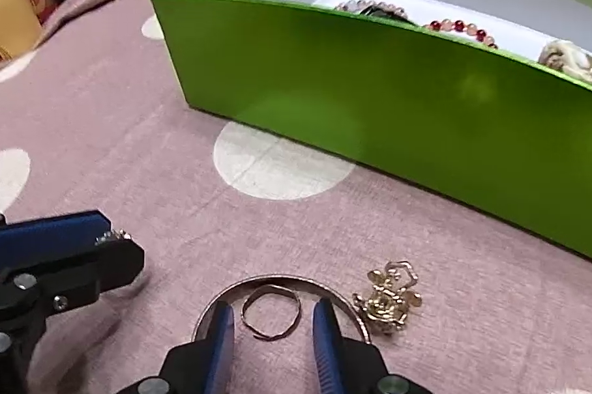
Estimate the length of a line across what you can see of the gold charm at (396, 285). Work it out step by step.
Actual size: about 2.3 cm
Opposite edges: (368, 322), (412, 266)
Apparent size = sqrt((412 - 368)^2 + (322 - 266)^2) = 71 px
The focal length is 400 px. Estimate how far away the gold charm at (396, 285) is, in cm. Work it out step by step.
Distance = focal length * actual size / apparent size = 400 * 2.3 / 71 = 13.0 cm
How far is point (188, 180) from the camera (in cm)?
18.9
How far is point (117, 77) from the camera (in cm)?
26.5
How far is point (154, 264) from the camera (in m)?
0.162
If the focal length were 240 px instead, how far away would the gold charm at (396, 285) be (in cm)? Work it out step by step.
Distance = focal length * actual size / apparent size = 240 * 2.3 / 71 = 7.8 cm
